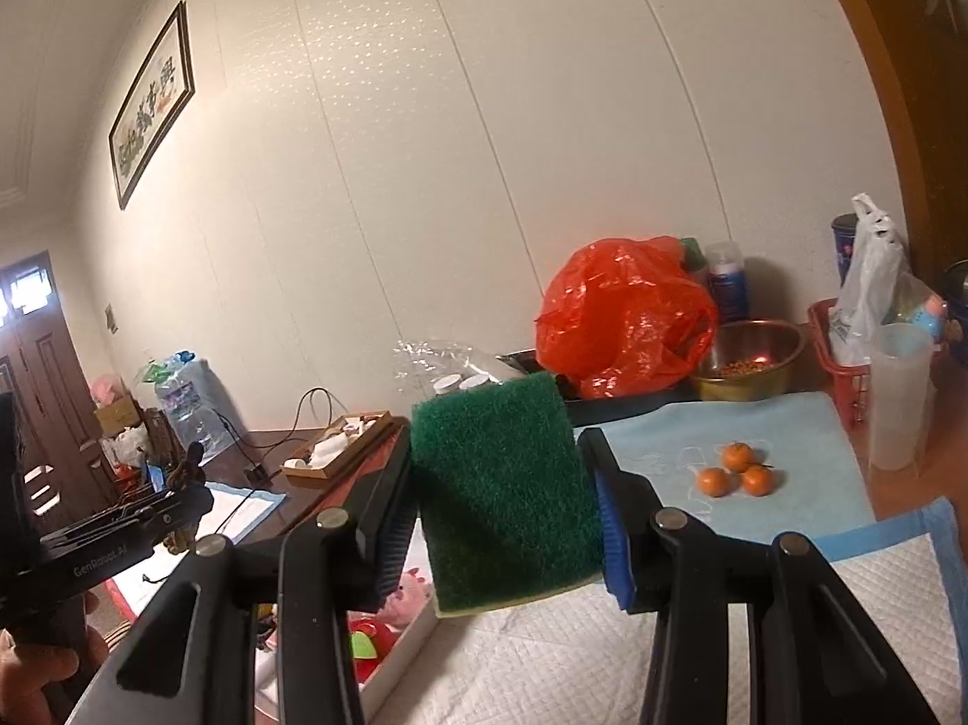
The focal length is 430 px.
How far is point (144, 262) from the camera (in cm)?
159.2
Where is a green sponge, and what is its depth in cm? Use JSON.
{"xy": [499, 478], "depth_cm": 9.9}
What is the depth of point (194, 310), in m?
1.47
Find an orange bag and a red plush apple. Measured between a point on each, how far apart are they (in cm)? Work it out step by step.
Orange bag: at (623, 324), depth: about 59.2 cm
Red plush apple: at (372, 641), depth: about 29.3 cm
Difference across the image: about 40.2 cm
Depth difference = 59.2 - 29.3 = 29.9 cm
Distance = sqrt(difference across the image^2 + depth difference^2) = sqrt(40.2^2 + 29.9^2) = 50.1 cm
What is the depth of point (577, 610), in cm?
32.8
